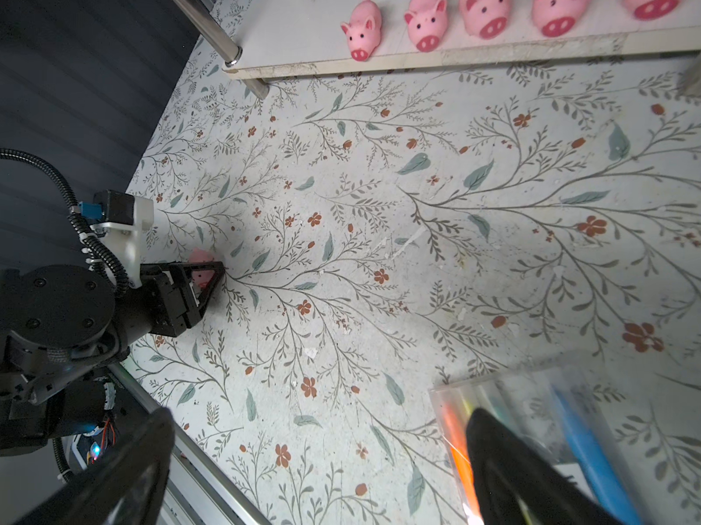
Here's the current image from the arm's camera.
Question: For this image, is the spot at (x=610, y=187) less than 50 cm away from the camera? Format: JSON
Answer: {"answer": true}

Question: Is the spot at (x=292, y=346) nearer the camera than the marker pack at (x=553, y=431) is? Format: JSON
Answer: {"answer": false}

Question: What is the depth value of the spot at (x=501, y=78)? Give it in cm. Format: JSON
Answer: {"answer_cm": 29.8}

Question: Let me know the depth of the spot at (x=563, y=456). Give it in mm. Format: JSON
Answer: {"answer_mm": 198}

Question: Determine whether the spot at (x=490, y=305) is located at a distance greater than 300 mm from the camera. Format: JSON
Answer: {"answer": false}

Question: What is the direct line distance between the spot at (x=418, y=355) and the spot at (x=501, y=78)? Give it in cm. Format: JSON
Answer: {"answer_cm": 26.0}

